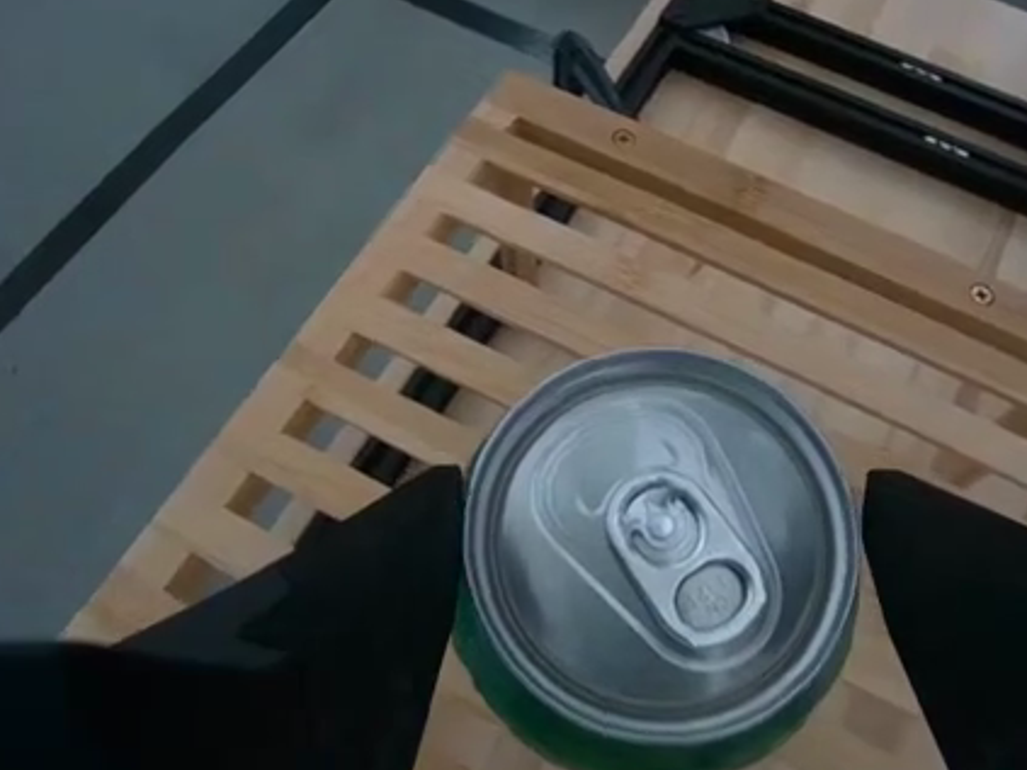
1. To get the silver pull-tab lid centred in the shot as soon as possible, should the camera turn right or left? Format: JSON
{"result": "right"}
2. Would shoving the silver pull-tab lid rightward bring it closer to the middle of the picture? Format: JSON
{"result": "no"}
